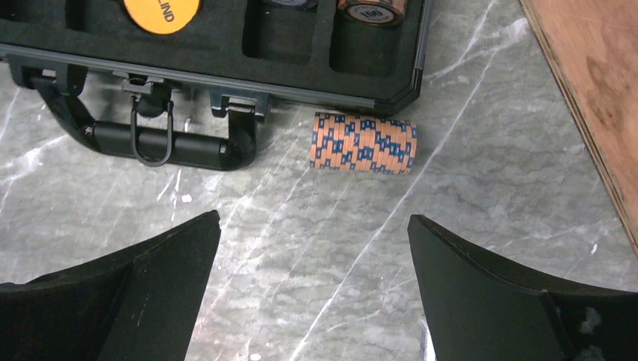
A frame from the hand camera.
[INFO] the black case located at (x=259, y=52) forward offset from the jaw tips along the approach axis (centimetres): 11.6
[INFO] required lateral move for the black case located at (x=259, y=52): left
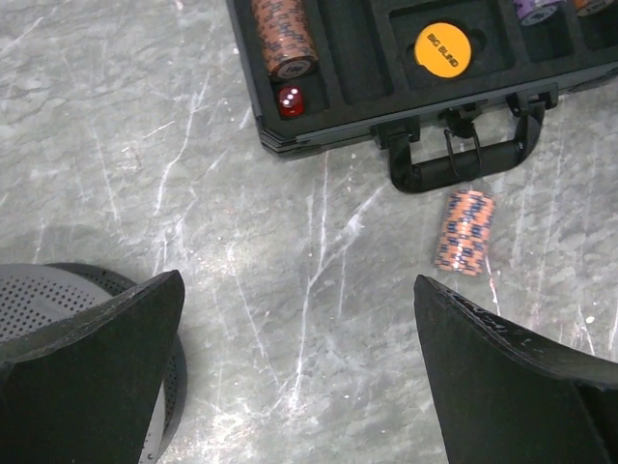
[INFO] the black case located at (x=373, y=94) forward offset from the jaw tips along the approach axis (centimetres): 22.6
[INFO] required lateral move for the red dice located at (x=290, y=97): left
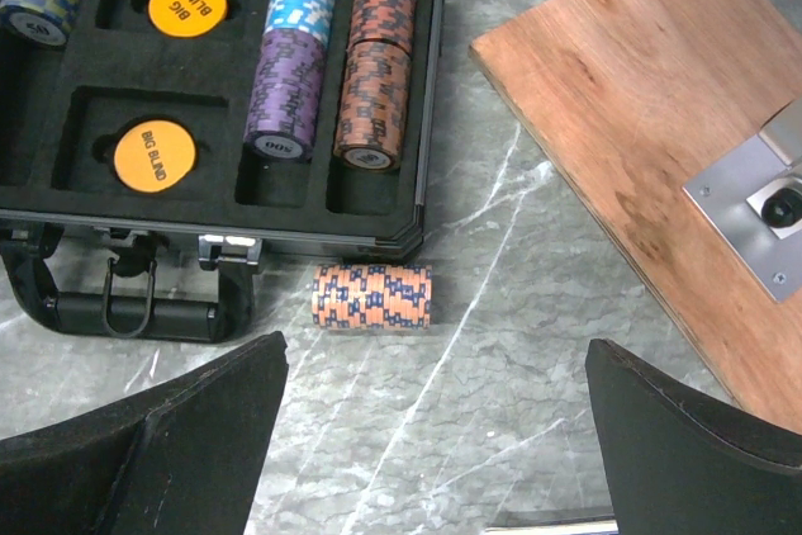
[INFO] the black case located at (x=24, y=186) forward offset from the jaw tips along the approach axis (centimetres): 15.3
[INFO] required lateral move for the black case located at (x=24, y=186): left
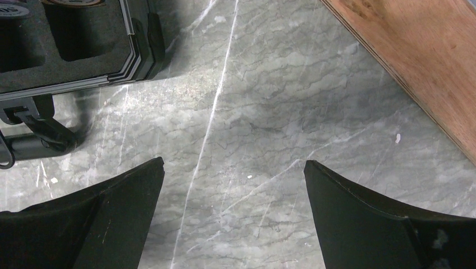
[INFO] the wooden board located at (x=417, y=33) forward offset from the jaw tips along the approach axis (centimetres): 8.2
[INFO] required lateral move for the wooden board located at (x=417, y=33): right
